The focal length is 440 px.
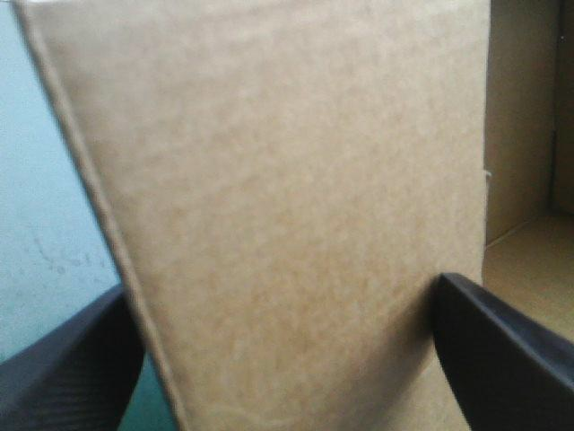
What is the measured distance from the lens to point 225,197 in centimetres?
7.1

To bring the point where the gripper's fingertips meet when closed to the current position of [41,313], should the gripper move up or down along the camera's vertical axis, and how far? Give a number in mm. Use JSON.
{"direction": "down", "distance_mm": 52}

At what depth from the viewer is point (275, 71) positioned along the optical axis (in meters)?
0.073

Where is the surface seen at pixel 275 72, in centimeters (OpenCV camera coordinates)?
(-0.1, -2.0, 7.3)

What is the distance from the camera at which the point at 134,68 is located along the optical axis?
5.9 centimetres

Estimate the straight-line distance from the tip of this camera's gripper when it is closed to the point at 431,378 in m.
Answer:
0.047

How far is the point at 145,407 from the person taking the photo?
308mm

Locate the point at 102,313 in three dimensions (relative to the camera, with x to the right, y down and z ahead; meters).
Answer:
(-0.039, 0.026, 0.097)

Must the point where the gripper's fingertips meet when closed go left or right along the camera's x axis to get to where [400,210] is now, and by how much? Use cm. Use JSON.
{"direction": "right", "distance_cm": 2.5}

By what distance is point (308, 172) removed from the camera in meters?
0.081

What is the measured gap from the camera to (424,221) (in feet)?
0.361

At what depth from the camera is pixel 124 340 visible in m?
0.106

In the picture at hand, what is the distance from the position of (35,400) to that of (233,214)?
0.043 meters

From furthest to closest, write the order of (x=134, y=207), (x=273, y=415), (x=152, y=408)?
(x=152, y=408)
(x=273, y=415)
(x=134, y=207)

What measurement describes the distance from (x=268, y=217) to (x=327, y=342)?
3.4 cm

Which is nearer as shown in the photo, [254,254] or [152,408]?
[254,254]

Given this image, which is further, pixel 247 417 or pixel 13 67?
pixel 13 67

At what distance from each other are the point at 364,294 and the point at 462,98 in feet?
0.178

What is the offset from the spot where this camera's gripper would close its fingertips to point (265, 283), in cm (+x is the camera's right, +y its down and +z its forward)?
(-0.5, -1.5, -4.0)

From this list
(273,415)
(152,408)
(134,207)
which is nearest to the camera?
(134,207)

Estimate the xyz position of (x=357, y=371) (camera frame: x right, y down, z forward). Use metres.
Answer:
(0.017, 0.041, 0.103)

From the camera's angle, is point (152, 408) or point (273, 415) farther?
point (152, 408)

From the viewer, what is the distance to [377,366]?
108mm

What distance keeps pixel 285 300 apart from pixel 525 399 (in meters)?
0.045

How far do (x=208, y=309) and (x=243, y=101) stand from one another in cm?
3.4

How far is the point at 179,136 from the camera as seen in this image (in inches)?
2.54

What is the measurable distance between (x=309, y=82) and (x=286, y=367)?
5.5 cm
